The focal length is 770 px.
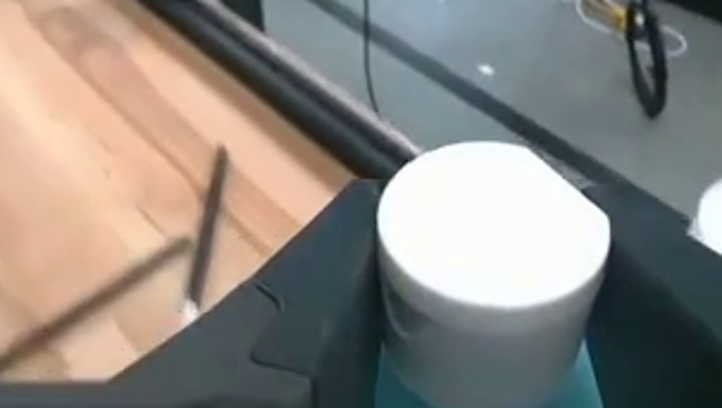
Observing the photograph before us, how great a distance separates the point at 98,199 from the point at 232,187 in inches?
2.43

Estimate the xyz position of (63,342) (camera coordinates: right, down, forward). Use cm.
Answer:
(-11.5, 5.3, 31.6)

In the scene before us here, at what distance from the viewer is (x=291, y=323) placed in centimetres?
6.9

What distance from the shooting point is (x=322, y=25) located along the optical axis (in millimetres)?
2145

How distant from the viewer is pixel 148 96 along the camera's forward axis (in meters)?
0.44

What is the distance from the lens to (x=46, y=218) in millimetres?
366

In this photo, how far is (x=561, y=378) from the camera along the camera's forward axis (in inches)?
3.65

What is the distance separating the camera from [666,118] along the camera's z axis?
1839 millimetres

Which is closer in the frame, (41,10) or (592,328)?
(592,328)

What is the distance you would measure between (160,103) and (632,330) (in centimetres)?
38.4

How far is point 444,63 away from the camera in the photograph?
6.595ft

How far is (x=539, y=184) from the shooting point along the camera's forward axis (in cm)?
9.4

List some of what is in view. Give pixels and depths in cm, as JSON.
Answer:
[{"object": "teal paint bottle", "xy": [489, 328], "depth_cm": 8.2}]

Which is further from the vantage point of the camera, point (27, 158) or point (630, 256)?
point (27, 158)

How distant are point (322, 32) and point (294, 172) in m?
1.78

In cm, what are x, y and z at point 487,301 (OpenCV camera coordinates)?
(1.3, 1.0, 8.0)

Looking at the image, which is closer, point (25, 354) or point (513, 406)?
point (513, 406)

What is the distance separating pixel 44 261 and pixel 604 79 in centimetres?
182.8
